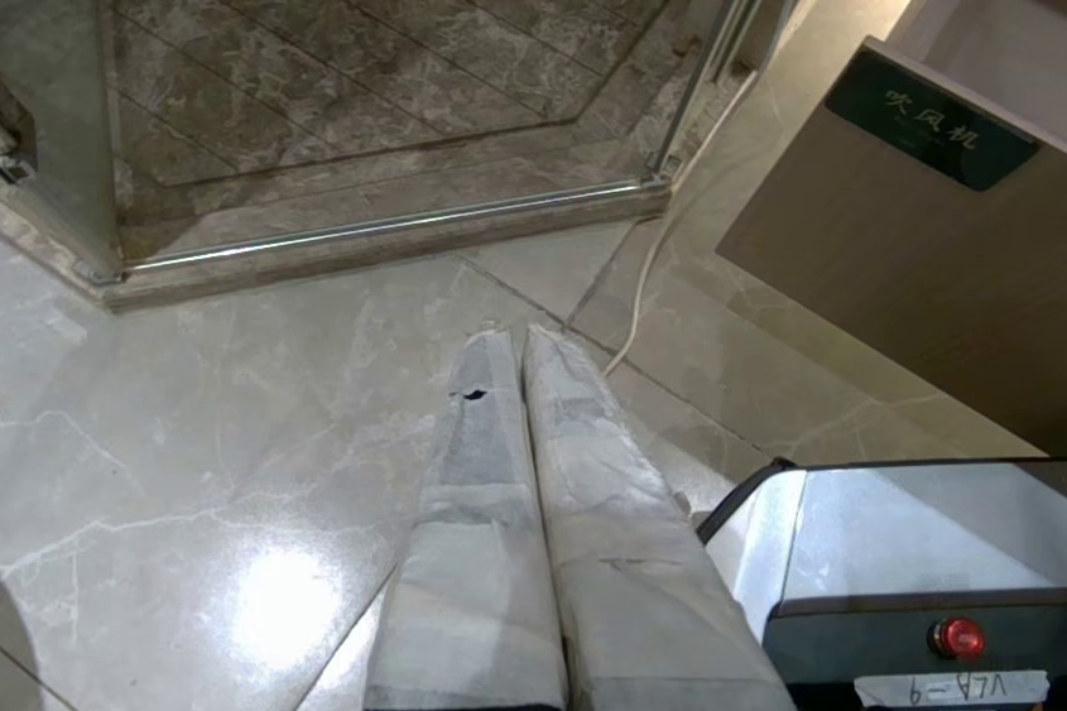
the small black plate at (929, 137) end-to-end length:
3.8 in
